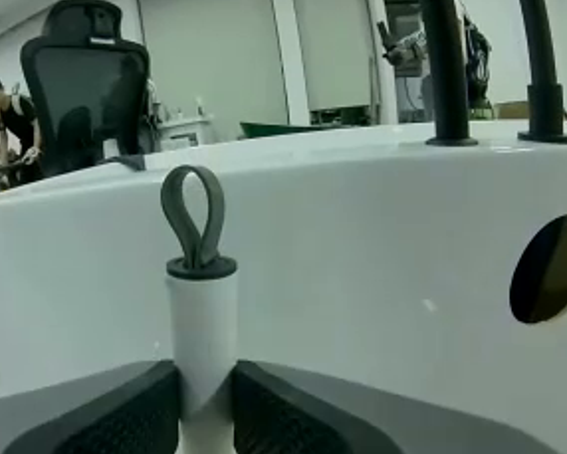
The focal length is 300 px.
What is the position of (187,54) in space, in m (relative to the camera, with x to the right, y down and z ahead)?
(-1.012, -1.963, 2.933)

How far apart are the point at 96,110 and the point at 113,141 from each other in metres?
0.131

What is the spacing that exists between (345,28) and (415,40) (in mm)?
1713

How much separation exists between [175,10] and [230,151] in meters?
3.097

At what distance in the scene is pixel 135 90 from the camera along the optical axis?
3.173 ft

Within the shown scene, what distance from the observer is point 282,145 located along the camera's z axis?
2.829ft

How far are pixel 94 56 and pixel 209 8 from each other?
272.6 centimetres

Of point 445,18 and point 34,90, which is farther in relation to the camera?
point 34,90

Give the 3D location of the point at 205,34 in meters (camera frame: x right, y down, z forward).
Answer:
(-0.783, -2.148, 2.863)

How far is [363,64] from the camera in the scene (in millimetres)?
2982

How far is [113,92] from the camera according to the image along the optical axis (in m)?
0.878

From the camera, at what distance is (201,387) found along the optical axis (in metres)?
0.095

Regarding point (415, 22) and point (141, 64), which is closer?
point (141, 64)

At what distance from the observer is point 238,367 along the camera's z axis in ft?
0.325

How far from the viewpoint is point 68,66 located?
2.311 feet

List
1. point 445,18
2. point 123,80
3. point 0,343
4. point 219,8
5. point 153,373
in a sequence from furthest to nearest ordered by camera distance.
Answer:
point 219,8 → point 123,80 → point 0,343 → point 445,18 → point 153,373

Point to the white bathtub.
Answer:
[407, 244]

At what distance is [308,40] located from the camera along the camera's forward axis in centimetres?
289.3
